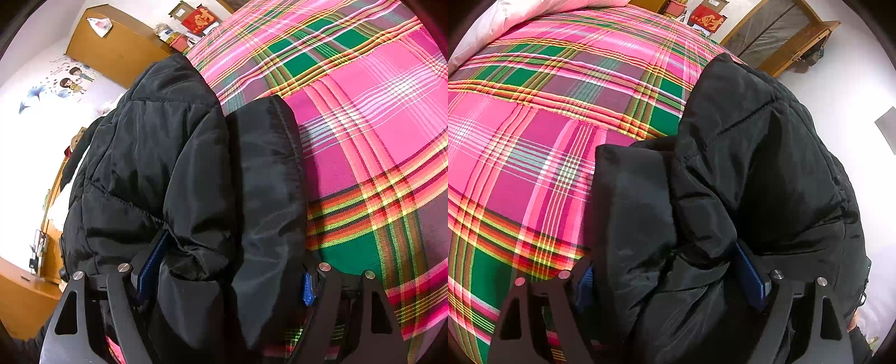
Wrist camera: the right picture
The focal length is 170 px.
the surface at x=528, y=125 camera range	10 centimeters
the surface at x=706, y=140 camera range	9 centimeters
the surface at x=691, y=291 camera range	8 centimeters
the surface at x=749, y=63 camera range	209 centimeters
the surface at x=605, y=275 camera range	8 centimeters
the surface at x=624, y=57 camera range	20 centimeters
